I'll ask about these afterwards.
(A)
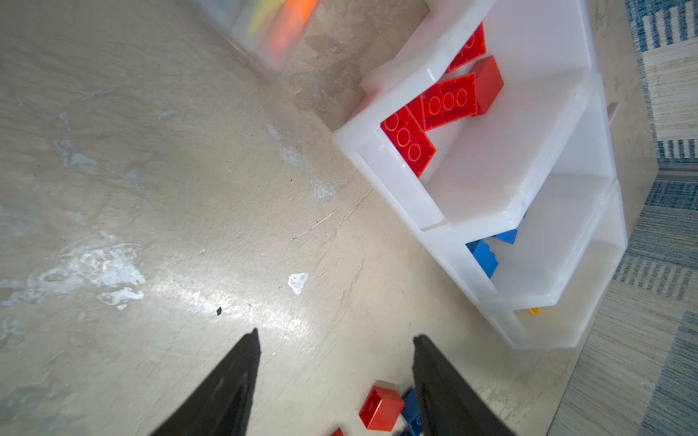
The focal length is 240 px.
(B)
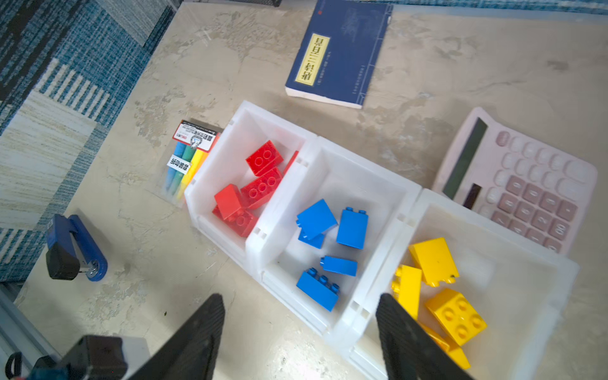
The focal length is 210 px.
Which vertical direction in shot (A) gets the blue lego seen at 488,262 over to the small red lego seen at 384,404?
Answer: Down
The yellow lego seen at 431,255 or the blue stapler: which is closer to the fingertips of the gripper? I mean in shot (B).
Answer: The yellow lego
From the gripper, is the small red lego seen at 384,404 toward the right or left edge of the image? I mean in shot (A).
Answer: Right
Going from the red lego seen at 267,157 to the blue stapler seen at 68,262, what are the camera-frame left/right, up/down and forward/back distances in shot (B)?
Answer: 31.1 cm left; 15.2 cm down; 0.4 cm forward
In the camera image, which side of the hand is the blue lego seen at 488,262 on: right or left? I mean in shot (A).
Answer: Right
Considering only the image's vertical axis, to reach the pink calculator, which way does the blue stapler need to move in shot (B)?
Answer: Up
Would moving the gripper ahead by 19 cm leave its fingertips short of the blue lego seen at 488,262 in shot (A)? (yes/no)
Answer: No
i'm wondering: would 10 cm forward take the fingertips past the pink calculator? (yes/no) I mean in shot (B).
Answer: No
